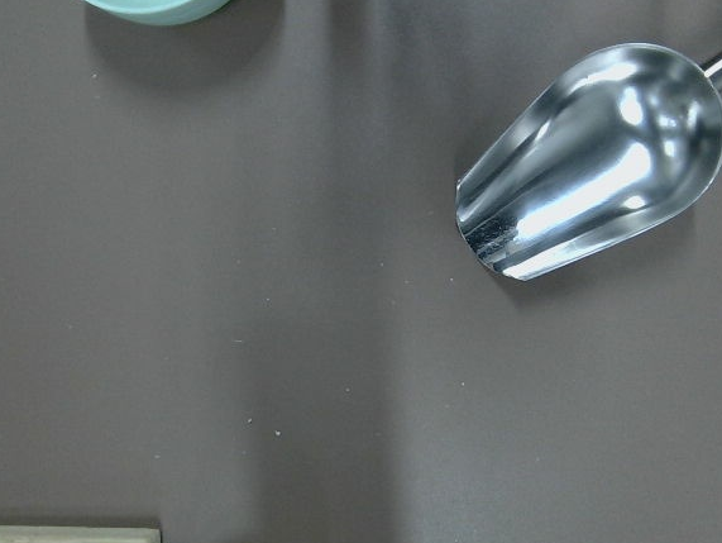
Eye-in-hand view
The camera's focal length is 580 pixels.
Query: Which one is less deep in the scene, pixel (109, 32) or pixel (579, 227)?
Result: pixel (579, 227)
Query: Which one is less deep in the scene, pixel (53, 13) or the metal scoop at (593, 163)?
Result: the metal scoop at (593, 163)
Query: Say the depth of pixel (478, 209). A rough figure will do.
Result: about 35 cm
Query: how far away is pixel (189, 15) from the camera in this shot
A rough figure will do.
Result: about 36 cm
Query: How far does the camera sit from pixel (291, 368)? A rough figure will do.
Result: about 37 cm
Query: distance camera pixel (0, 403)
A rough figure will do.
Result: about 39 cm
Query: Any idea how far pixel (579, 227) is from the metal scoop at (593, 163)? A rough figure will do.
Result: about 4 cm
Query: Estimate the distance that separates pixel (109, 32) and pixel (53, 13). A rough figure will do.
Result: about 4 cm
